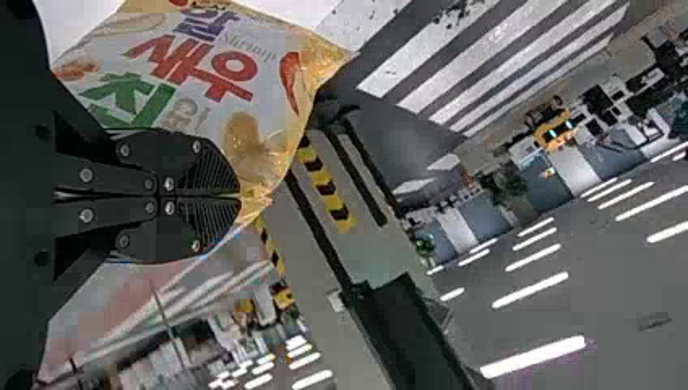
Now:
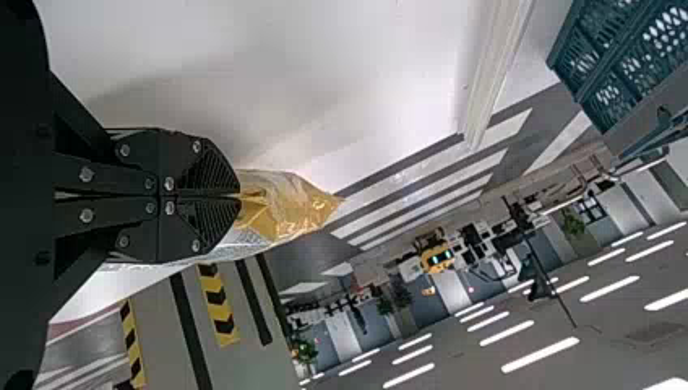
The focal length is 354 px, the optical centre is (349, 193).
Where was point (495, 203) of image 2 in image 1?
[631, 51]
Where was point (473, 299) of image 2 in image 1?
[602, 176]
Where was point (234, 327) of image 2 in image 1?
[349, 213]
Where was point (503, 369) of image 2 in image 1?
[650, 239]
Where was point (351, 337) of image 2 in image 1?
[465, 231]
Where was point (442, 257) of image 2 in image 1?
[561, 129]
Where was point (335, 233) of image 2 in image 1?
[433, 118]
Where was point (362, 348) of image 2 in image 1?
[479, 240]
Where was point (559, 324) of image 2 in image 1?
out of view
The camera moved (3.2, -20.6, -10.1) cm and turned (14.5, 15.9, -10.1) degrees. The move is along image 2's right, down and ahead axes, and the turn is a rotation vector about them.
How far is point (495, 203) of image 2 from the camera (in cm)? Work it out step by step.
In image 1: (631, 51)
Lens distortion: small
With the camera's turn undone = (631, 51) rotated by (-14.5, -15.9, 10.1) degrees = (497, 194)
Shift in y = 194 − 203 = -9 px, too small to triangulate
Estimated depth ≈ 634.3 cm
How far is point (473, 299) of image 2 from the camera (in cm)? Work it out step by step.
In image 1: (602, 176)
Lens distortion: small
With the camera's turn undone = (602, 176) rotated by (-14.5, -15.9, 10.1) degrees = (473, 295)
Shift in y = 295 − 299 = -4 px, too small to triangulate
Estimated depth ≈ 1257.7 cm
